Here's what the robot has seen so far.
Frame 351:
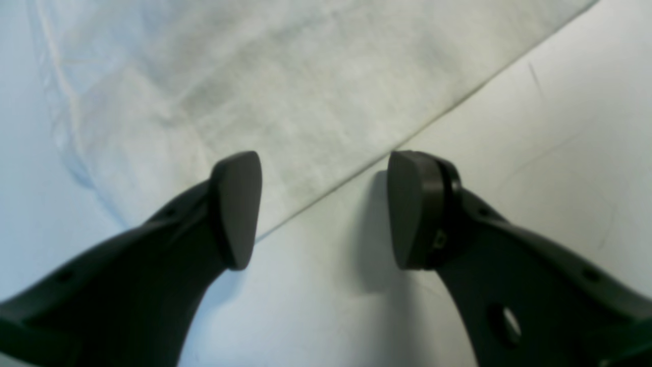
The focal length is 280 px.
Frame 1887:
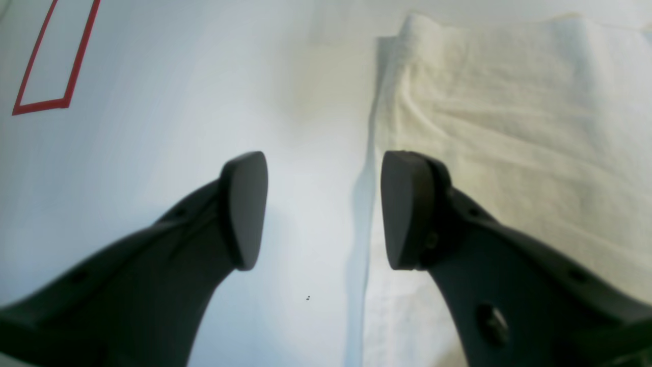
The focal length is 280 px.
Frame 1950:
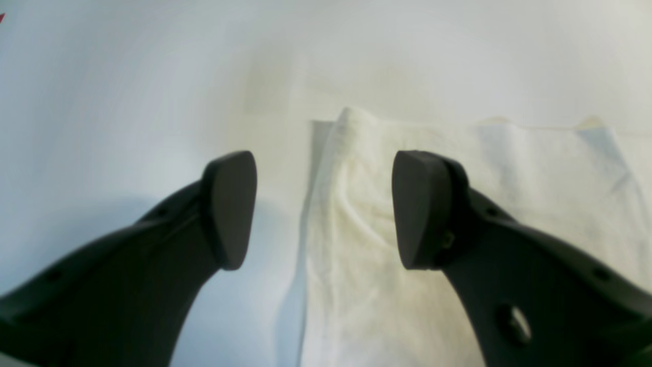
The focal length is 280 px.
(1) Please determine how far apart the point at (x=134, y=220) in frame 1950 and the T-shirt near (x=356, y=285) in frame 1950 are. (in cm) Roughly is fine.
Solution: approx. 15 cm
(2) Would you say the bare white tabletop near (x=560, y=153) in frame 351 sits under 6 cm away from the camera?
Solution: no
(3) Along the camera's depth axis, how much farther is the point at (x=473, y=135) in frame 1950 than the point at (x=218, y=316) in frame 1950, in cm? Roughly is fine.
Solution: approx. 4 cm
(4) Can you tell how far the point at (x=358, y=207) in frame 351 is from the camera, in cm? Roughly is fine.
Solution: approx. 12 cm
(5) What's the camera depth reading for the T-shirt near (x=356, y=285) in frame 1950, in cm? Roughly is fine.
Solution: approx. 17 cm
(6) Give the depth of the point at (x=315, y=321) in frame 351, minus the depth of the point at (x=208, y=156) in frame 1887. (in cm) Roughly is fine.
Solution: -10 cm
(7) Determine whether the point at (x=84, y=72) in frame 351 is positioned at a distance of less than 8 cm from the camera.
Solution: no
